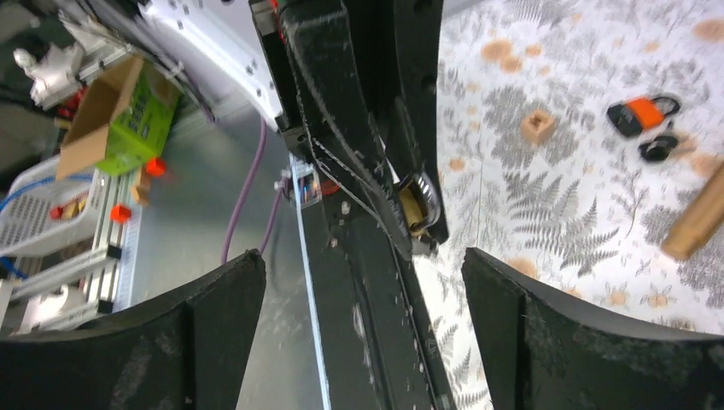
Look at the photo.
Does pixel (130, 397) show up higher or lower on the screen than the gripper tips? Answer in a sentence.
In the 2D image, pixel (130, 397) appears lower than the gripper tips.
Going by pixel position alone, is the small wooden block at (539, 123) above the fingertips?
Yes.
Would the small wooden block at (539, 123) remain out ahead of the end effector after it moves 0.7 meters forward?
No
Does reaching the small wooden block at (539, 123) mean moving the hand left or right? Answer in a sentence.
The small wooden block at (539, 123) lies to the gripper's right.
